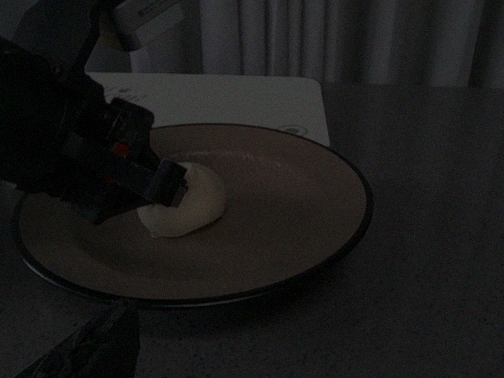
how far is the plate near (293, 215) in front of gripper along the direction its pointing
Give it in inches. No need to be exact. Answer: 8 inches
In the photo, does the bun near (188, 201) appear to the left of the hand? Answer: yes
